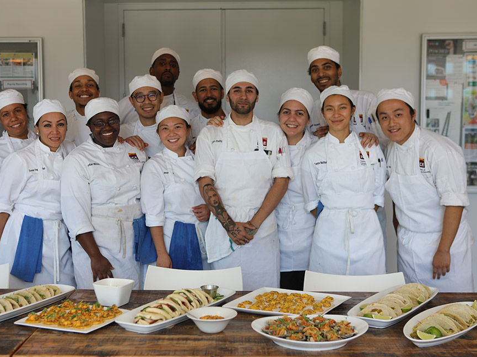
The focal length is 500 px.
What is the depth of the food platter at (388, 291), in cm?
183.1
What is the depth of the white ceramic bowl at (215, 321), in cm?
169.0
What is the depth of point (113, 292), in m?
1.943
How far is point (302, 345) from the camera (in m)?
1.549
